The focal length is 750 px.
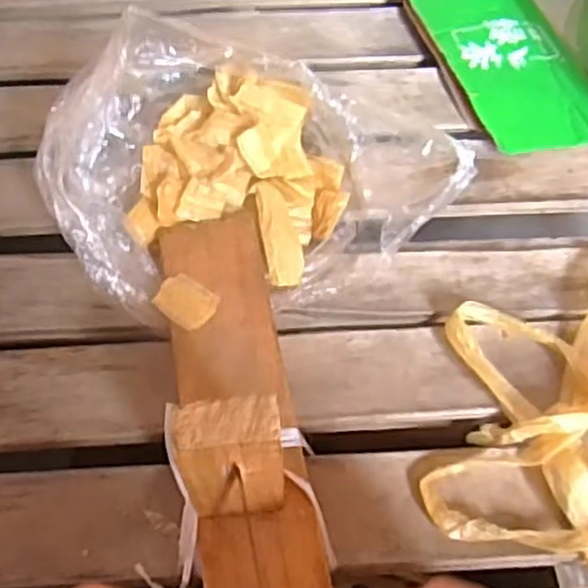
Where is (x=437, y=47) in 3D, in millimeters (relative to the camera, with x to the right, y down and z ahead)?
(106, -187, 567)

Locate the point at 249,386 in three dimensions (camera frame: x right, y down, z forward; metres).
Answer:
(-0.026, 0.048, 0.402)

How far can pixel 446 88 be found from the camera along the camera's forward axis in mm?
556

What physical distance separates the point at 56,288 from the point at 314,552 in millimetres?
220

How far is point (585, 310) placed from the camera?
0.473 metres

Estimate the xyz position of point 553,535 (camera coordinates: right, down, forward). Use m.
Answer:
(0.126, 0.118, 0.392)

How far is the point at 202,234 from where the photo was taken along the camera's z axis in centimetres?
45.1

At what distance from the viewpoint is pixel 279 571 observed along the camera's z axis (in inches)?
14.19

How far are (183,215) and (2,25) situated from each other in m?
0.269

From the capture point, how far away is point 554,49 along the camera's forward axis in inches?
22.73

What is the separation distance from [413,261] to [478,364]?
82 millimetres

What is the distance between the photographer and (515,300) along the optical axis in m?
0.473

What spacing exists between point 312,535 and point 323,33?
39.2 centimetres

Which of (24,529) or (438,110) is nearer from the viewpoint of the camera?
(24,529)

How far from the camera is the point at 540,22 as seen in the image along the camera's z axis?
595 mm

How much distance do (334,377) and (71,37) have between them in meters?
0.345

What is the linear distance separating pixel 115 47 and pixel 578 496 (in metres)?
0.342

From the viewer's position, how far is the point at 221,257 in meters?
0.442

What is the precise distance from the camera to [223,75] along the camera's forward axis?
19.42 inches
